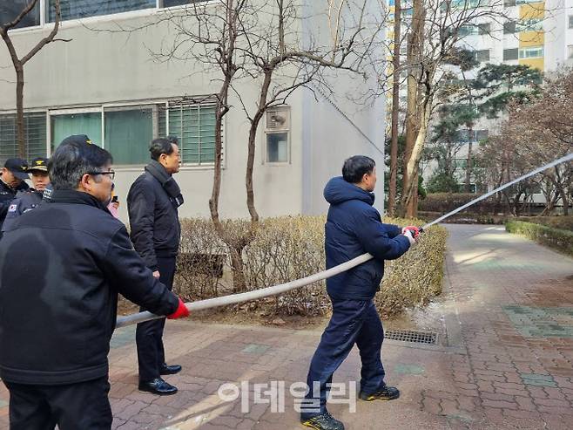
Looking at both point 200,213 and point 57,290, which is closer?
point 57,290

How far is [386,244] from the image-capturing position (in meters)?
3.19

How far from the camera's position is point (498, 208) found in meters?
36.2

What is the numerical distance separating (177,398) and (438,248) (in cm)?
530

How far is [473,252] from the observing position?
14.8 m

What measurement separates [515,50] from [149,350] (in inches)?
2267

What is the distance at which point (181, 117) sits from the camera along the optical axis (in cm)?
858

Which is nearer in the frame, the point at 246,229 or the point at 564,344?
the point at 564,344

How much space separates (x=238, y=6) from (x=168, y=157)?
358 centimetres

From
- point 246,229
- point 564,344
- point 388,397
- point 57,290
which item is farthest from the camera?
point 246,229

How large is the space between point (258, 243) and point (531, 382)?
3.17 meters

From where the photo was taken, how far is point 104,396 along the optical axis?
2.05 m

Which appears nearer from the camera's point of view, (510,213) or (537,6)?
(537,6)

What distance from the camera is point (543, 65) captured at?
162 ft

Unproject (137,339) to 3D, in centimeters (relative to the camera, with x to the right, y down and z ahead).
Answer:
(-115, 96, 380)

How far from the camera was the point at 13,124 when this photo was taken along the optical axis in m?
9.58

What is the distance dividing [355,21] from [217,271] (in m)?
7.13

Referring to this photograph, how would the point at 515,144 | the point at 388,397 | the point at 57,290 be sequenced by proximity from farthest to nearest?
the point at 515,144 → the point at 388,397 → the point at 57,290

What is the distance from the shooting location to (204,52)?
8477 mm

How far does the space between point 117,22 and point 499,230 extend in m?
22.9

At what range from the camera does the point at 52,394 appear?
1.93 metres

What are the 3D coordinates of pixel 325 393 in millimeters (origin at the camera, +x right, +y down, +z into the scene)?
(260, 1199, 3303)

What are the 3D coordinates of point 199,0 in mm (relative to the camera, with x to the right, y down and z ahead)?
(-1396, -3451, 7922)
